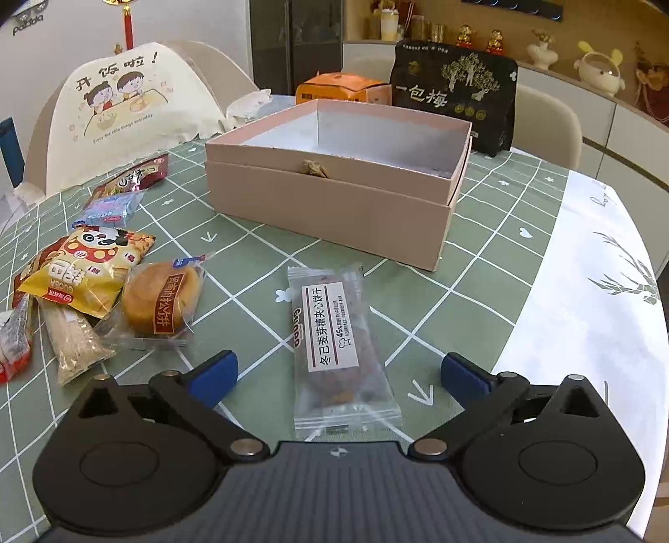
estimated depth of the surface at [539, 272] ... 8 in
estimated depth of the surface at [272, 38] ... 59 in
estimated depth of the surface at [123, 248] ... 8 in
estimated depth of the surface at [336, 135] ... 14 in
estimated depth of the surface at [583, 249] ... 9 in
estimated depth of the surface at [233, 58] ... 63 in
